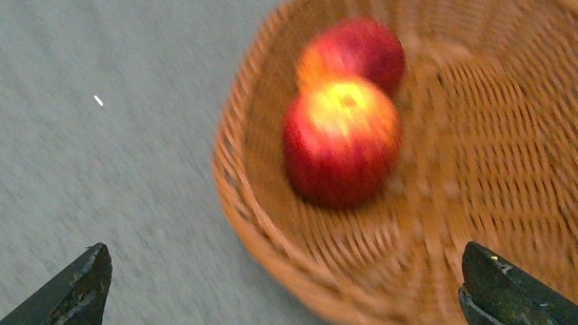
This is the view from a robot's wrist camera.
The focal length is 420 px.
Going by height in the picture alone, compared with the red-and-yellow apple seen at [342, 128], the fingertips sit lower.
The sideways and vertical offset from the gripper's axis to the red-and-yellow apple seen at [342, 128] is 4 centimetres to the right and 2 centimetres down.
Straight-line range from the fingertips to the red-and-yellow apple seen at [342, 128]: 13 centimetres.
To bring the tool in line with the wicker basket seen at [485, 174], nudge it right.
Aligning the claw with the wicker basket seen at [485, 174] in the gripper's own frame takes 14 centimetres to the right and 7 centimetres down.
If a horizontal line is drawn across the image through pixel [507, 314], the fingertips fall above it.
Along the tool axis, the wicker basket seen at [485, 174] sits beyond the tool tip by 14 centimetres.
